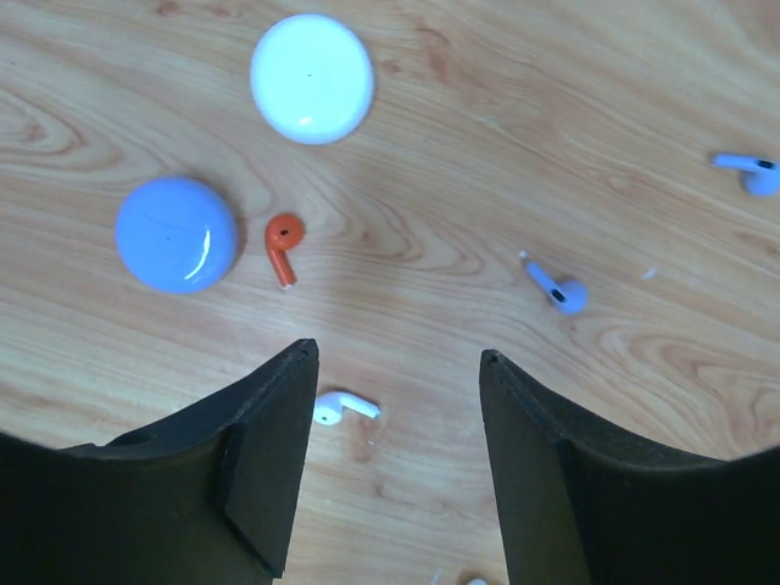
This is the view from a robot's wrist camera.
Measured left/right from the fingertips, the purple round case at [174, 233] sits 9.2 cm left.
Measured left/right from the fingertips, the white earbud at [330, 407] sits 3.1 cm left.
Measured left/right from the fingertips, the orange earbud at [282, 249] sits 5.2 cm left.
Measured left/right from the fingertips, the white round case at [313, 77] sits 3.5 cm left.
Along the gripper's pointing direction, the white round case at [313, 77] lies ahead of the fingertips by 10.4 cm.
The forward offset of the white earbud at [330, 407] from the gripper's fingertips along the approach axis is 2.1 cm.
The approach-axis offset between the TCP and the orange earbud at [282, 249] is 7.0 cm.
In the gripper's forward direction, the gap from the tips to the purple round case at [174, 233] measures 6.1 cm.
